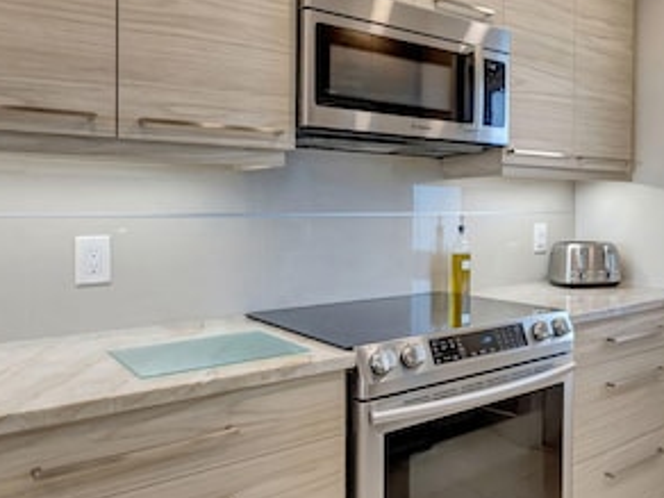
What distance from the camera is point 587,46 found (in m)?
2.22

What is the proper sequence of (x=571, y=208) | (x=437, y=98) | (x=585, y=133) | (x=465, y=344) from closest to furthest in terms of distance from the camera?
(x=465, y=344)
(x=437, y=98)
(x=585, y=133)
(x=571, y=208)

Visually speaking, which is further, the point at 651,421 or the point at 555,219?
the point at 555,219

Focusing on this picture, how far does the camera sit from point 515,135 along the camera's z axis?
6.70 ft

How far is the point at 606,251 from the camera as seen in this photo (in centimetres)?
238

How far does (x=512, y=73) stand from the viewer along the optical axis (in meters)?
2.04

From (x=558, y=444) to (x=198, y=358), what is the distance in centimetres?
107

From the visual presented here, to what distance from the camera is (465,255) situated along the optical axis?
215 cm

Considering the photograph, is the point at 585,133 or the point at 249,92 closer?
the point at 249,92

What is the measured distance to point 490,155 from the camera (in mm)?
2048

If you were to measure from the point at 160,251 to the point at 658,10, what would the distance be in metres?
2.10

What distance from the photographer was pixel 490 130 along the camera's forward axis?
1.93 metres

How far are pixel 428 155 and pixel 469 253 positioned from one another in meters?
0.42

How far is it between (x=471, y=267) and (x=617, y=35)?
114cm

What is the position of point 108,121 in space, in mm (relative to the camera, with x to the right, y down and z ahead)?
(-470, -286, 1516)

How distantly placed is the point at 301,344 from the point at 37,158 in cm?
81

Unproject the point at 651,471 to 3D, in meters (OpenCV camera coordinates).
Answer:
(1.18, 0.83, 2.09)

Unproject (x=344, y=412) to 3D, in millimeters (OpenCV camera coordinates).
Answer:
(43, 375, 1454)

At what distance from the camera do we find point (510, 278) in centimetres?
248

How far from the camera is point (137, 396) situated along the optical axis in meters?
1.23

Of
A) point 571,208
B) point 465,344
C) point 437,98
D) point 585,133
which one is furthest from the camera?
point 571,208

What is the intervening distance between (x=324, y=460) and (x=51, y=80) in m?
1.00

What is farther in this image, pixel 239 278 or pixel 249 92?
pixel 239 278
